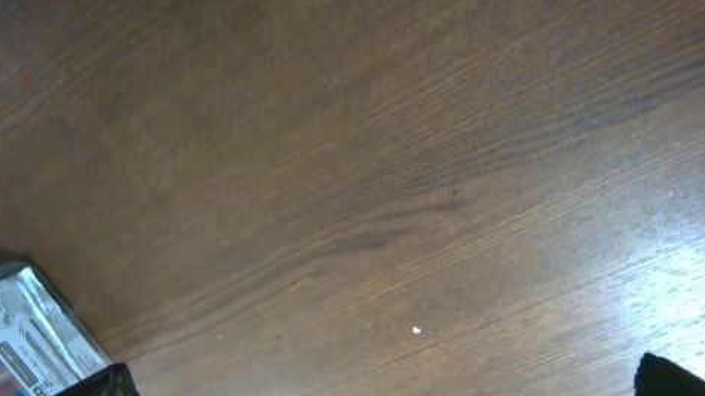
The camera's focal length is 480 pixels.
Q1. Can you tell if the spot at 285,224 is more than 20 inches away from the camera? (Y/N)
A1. N

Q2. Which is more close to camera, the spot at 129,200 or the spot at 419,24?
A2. the spot at 419,24

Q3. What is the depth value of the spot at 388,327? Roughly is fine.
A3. 12 inches

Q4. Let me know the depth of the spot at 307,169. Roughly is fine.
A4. 11 inches

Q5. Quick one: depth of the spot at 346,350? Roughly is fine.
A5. 12 inches

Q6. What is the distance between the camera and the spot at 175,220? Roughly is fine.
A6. 12 inches

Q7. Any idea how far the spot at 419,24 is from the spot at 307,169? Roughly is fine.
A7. 4 inches

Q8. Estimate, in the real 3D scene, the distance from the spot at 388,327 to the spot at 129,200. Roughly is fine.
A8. 7 inches

